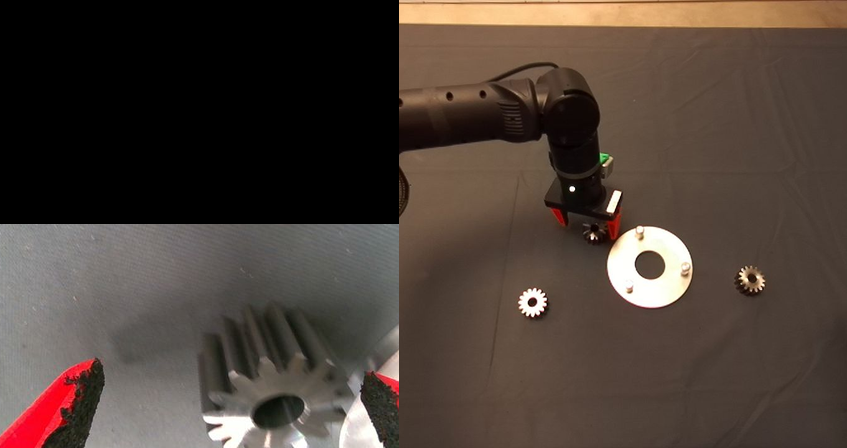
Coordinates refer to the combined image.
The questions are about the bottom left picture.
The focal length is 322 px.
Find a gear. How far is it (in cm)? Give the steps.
Position in the image: (273, 383)
Endpoints: (199, 383), (347, 374)
Size in the image = sqrt((347 - 199)**2 + (383 - 374)**2) = 148 px
Actual size ~ 3.8 cm
Depth = focal length * actual size / size in the image = 322 * 3.8 / 148 = 8.3 cm
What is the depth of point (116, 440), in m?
0.12
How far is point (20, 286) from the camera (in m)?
0.09
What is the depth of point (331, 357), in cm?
7.9
